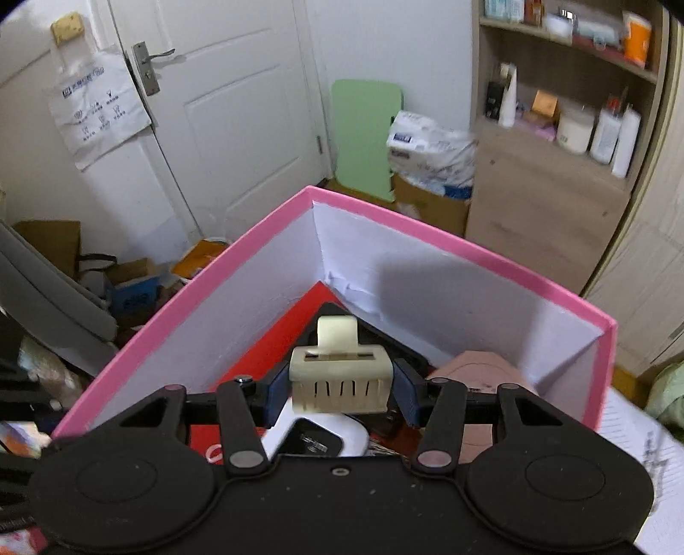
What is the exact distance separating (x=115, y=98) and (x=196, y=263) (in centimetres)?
65.4

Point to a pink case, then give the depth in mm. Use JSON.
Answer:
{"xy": [482, 372], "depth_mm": 183}

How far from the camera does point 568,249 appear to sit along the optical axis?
2.502 feet

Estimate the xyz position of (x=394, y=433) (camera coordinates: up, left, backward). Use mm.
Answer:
(-88, -36, -189)

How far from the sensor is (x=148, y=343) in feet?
0.49

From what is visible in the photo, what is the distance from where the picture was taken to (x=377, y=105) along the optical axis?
3.937ft

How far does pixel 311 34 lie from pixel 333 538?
1.63 m

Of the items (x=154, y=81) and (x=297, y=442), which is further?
(x=154, y=81)

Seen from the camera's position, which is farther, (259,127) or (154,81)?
(259,127)

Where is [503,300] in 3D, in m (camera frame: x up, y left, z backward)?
(-0.003, -0.095, -0.165)

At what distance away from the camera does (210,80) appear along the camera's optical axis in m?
0.91

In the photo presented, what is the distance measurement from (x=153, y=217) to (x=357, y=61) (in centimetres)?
107.4

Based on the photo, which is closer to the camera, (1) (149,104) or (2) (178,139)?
(1) (149,104)

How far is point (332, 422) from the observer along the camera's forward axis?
189 millimetres

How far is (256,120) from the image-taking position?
1164 millimetres

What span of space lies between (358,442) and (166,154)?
114.0 cm

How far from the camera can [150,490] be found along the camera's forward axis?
42mm

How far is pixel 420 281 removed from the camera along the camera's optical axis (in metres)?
0.20
